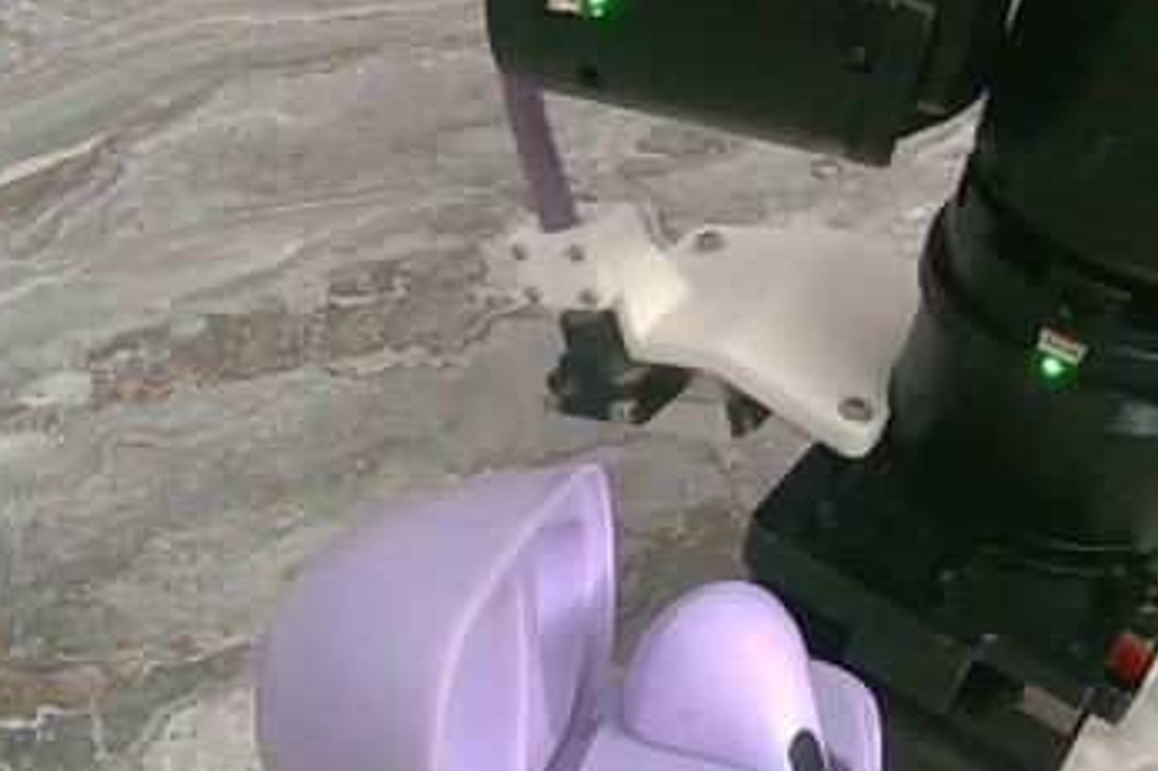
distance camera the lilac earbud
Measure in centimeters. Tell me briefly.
8.7 cm.

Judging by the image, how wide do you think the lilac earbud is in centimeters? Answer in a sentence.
That'd be about 1.2 cm.

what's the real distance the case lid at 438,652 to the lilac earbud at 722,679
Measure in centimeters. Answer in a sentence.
My estimate is 2.5 cm.

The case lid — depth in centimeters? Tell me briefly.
6.8 cm, roughly.

